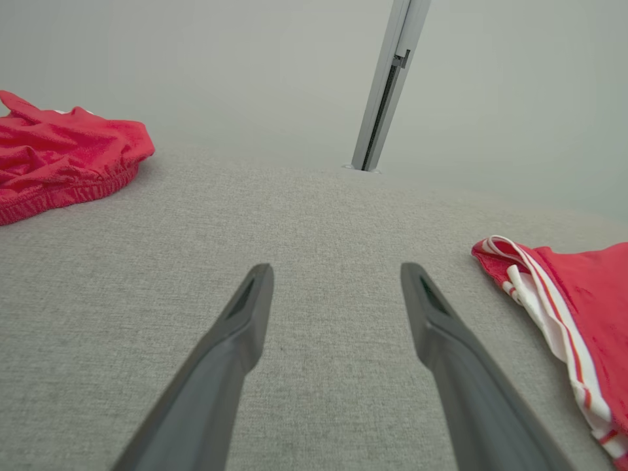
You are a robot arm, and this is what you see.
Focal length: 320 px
depth to the spot at pixel (562, 276) (cm) ... 23.3
the spot at pixel (227, 390) camera depth (cm) ... 7.1
depth of the spot at pixel (52, 376) (cm) ... 15.4
the spot at pixel (41, 148) vs the spot at pixel (354, 42) nearer camera ... spot at pixel (41, 148)
range the spot at pixel (508, 335) to the spot at pixel (421, 426) (cm) ... 10.4
camera depth of the spot at pixel (421, 426) (cm) ... 15.9
